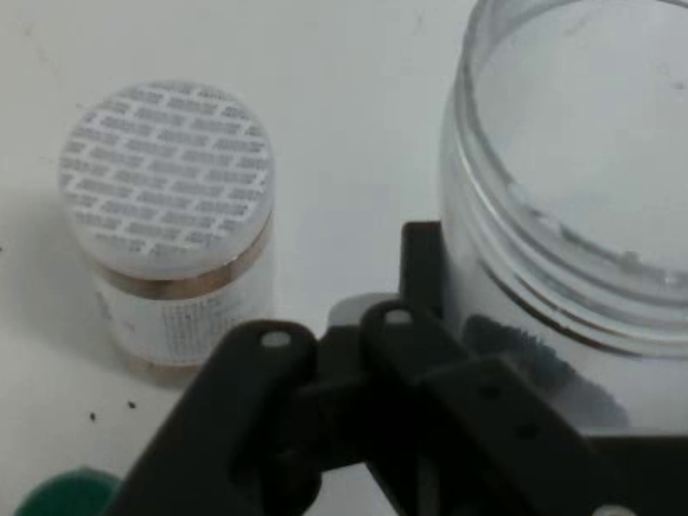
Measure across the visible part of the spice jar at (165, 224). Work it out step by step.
True span ≈ 5.9 cm
Edges: (71, 224), (270, 224)
Span in the image = 270 - 71 = 199 px
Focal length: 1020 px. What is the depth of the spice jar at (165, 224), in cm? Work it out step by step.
Depth = focal length · true span / span in the image = 1020 · 5.9 / 199 = 30.2 cm
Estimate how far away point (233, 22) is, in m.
0.492
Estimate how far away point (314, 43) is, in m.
0.491
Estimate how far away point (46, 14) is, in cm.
48.0
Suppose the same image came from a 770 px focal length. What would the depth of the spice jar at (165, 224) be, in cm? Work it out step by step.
Depth = focal length · true span / span in the image = 770 · 5.9 / 199 = 22.8 cm
